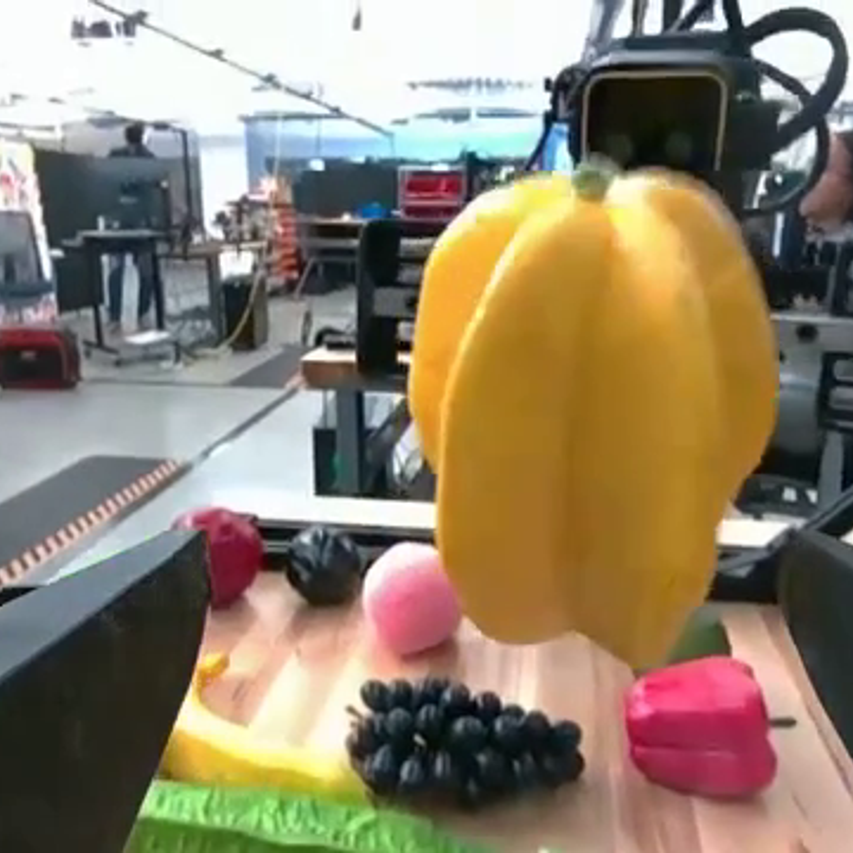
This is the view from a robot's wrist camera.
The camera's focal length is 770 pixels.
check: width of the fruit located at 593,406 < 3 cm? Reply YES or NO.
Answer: NO
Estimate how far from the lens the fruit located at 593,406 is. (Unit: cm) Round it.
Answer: Somewhere near 12 cm.
